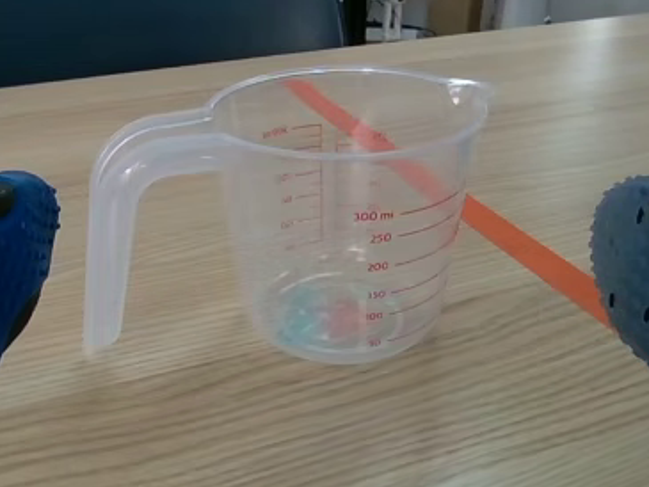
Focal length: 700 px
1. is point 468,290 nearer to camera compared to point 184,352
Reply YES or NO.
NO
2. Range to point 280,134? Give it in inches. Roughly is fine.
about 11 in
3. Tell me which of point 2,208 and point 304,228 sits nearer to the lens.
point 2,208
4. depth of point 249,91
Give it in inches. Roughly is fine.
about 10 in
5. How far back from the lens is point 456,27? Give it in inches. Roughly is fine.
about 101 in
